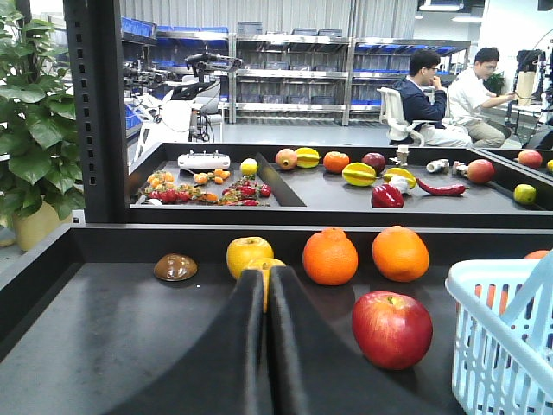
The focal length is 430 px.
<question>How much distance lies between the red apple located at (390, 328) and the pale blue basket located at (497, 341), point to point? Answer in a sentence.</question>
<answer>That's roughly 14.7 cm.</answer>
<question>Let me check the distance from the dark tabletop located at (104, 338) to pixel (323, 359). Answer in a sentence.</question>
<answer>My estimate is 58.3 cm.</answer>
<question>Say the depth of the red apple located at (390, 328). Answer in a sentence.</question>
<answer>I'd estimate 51.4 cm.</answer>
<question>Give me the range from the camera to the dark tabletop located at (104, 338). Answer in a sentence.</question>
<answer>It's roughly 58.0 cm from the lens.</answer>
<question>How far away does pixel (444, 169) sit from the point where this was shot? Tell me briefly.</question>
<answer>About 153.5 cm from the camera.</answer>
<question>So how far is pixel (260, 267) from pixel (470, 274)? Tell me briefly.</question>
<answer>~29.8 cm</answer>
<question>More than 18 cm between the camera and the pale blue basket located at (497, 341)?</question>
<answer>yes</answer>
